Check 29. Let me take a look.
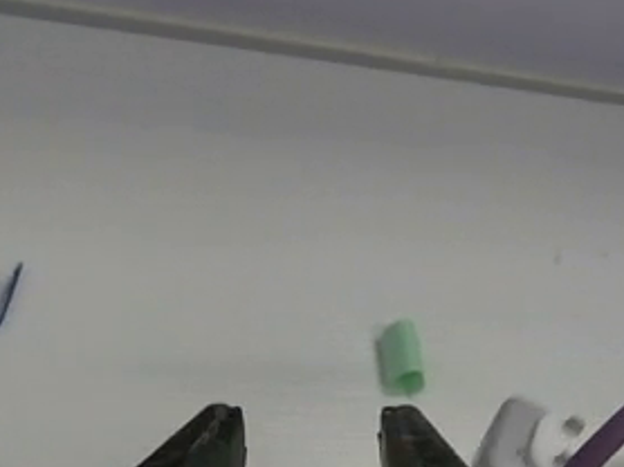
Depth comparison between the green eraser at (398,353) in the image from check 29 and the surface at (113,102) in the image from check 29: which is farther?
Probably the surface at (113,102) in the image from check 29.

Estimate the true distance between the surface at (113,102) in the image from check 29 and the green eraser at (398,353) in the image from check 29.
I'd say 0.26m.

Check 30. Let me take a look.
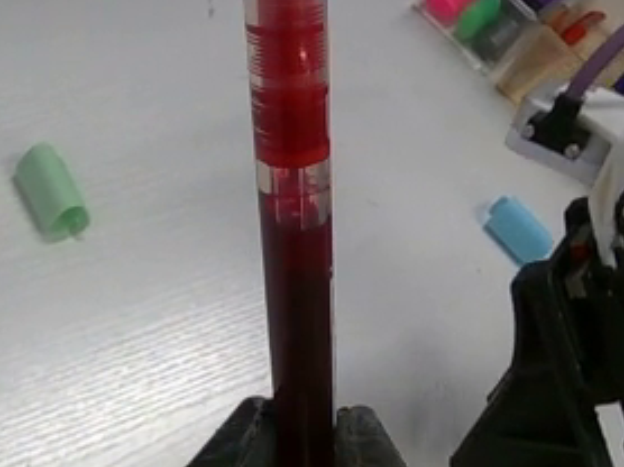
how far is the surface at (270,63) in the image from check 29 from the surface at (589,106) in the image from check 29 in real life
roughly 0.29m

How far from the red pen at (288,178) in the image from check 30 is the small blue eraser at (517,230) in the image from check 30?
0.44m

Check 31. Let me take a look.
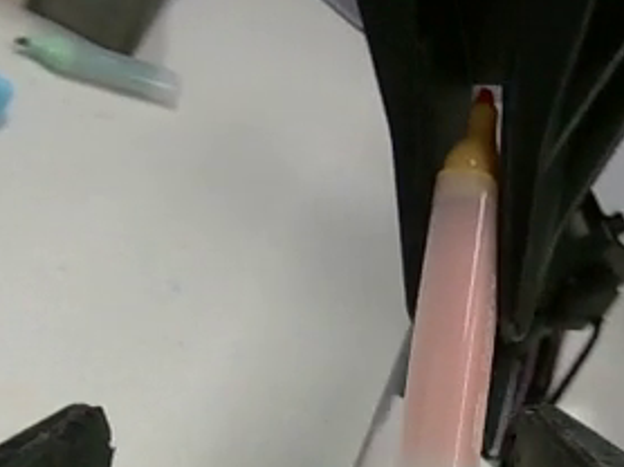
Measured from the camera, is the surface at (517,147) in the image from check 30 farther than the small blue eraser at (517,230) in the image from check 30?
No

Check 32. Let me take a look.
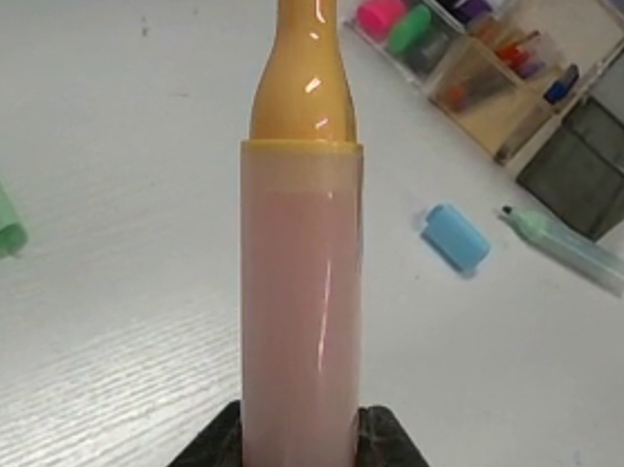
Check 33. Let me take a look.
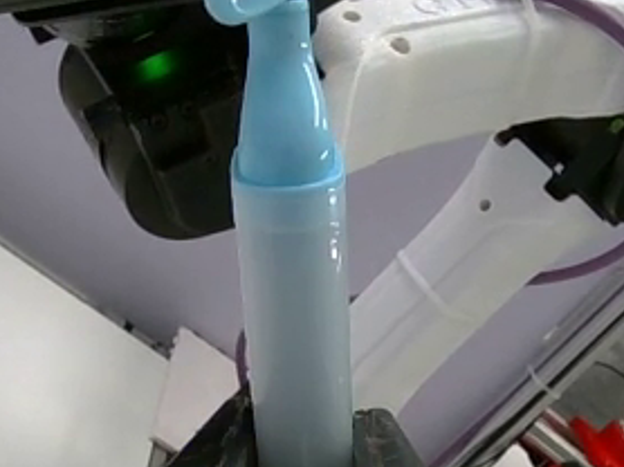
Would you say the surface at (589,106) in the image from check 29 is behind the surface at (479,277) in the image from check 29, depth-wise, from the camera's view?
Yes

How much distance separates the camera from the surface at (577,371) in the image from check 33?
It's about 0.81m away.

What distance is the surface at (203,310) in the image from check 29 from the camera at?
That's 0.52m.

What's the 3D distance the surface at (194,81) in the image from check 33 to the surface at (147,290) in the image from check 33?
Best guess: 0.55m.

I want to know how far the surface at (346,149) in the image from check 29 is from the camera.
The camera is 0.65m from the surface at (346,149) in the image from check 29.

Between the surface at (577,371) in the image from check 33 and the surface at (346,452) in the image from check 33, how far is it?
~0.74m

